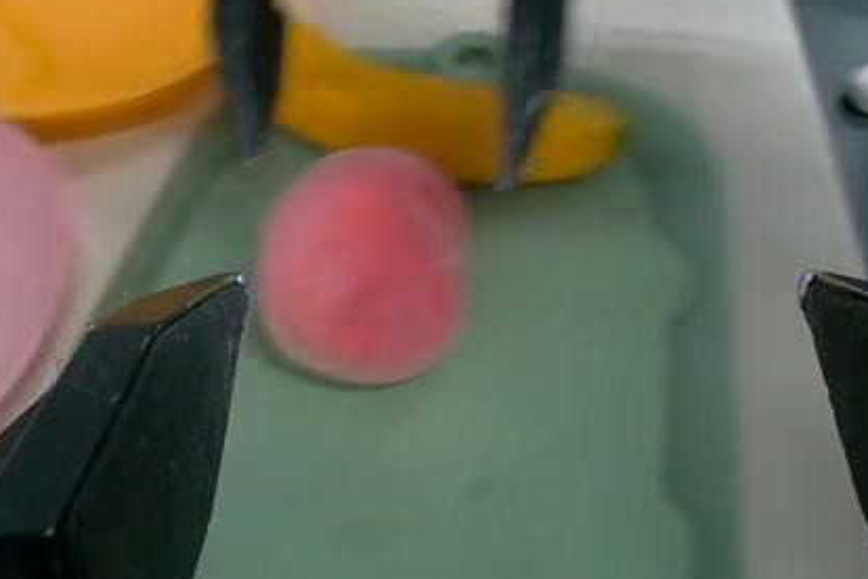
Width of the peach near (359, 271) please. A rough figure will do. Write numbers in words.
six centimetres
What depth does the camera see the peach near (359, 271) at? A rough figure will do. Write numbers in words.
twenty-three centimetres
